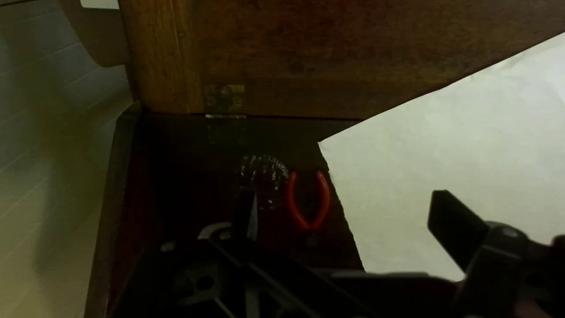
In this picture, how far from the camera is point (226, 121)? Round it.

Relative to the camera, point (226, 121) sits at a depth of 33 centimetres.

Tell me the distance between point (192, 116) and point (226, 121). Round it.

The direct distance between point (192, 116) and point (226, 121) works out to 3 centimetres.

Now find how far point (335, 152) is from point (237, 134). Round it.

The segment joining point (237, 134) and point (335, 152) has a length of 10 centimetres.

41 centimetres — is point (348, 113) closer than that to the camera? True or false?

True.

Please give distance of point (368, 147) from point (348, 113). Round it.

The distance separating point (368, 147) and point (348, 113) is roughly 4 centimetres.

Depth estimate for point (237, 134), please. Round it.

The estimated depth of point (237, 134) from the camera is 33 centimetres.

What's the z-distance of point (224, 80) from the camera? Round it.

From the lens, point (224, 80) is about 30 centimetres away.

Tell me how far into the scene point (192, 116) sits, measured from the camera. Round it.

The scene depth at point (192, 116) is 33 centimetres.

